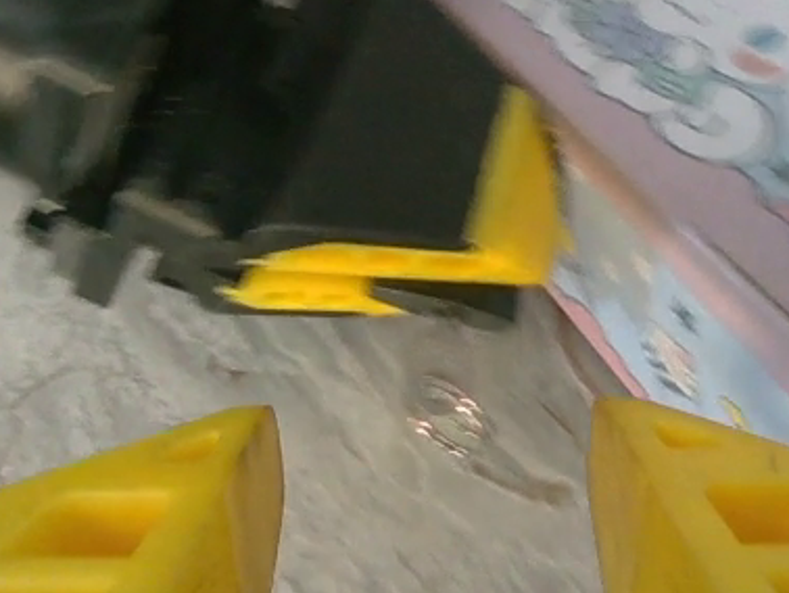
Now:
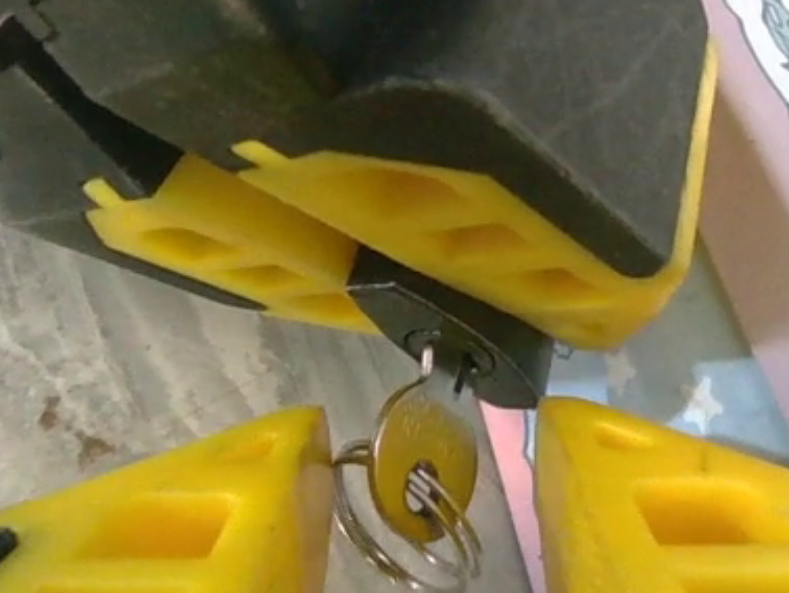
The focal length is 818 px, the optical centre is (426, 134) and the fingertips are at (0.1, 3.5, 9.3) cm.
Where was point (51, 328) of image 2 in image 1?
[207, 327]
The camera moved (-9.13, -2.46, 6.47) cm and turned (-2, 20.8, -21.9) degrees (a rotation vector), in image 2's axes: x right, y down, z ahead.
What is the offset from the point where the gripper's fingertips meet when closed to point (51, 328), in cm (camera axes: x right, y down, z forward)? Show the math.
In image 1: (207, 327)
Lens distortion: small
Corrected for the turn = (207, 327) rotated by (2, -20.8, 21.9) degrees = (-221, 156)
Shift in x = -221 - 51 = -272 px
Pixels from centre = -221 - 426 = -647 px
Depth = (focal length * move right - pixels from centre * move ahead) / shift = (818 * (-9.13) - (-647) * 6.47) / (-272) = (-7468.34 - (-4186.09)) / (-272) = -3282.25 / (-272) = 12.1 cm
Right of the camera = (x - centre x) * depth / focal length = (51 - 426) * 12.1 / 818 = -5.5 cm
Down from the camera = (y - centre y) * depth / focal length = (328 - 134) * 12.1 / 818 = 2.9 cm
Offset = (right, down, depth) - fingertips = (-5.5, 2.9, 12.1) - (0.1, 3.5, 9.3) = (-5.6, -0.6, 2.8) cm
Between the fingers? no
